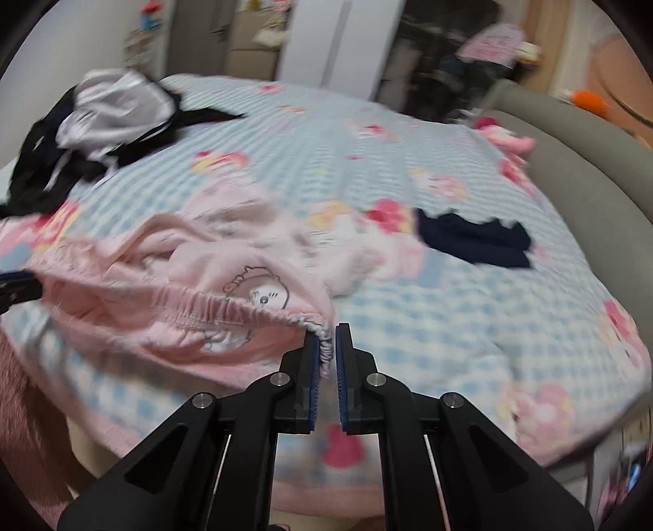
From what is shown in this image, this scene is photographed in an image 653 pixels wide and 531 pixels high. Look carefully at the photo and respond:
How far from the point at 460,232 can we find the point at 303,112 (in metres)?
0.695

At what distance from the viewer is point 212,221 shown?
24.0cm

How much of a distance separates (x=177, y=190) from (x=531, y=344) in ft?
1.682

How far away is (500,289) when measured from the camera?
27.8 centimetres

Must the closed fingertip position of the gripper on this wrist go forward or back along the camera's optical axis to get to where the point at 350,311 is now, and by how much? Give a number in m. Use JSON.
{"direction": "forward", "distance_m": 0.098}

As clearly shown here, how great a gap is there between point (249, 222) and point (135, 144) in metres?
0.362

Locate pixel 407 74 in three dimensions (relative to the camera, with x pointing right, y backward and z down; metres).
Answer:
(0.660, -1.476, -1.538)

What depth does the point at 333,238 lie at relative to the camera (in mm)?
306

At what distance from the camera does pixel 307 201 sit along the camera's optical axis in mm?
365

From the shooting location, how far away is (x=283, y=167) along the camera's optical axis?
0.430 m

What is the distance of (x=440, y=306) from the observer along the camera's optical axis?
0.256m

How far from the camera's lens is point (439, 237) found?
0.362m

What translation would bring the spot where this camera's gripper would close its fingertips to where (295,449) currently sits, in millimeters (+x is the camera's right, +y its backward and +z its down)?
(-22, -18, 94)

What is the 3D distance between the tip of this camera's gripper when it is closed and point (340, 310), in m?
0.098

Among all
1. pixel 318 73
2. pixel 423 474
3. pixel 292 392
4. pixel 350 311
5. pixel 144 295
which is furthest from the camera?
pixel 318 73

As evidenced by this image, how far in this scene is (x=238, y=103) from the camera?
0.751 meters

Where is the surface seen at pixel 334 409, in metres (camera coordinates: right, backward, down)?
(0.007, -0.169, 0.107)

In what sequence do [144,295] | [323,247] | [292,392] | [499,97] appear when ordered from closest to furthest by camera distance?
[292,392]
[144,295]
[323,247]
[499,97]

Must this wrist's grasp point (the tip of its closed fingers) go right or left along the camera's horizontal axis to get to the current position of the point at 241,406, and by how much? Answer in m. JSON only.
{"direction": "left", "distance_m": 0.024}

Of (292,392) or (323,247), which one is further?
(323,247)

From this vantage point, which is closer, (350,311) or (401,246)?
(350,311)

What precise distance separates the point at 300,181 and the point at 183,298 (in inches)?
12.93

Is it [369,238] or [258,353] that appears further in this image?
[369,238]

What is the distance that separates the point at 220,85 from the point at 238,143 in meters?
0.789

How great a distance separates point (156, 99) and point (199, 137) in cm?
15.1

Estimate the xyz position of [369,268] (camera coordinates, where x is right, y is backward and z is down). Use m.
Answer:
(0.052, -0.284, 0.000)

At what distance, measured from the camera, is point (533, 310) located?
23.6cm
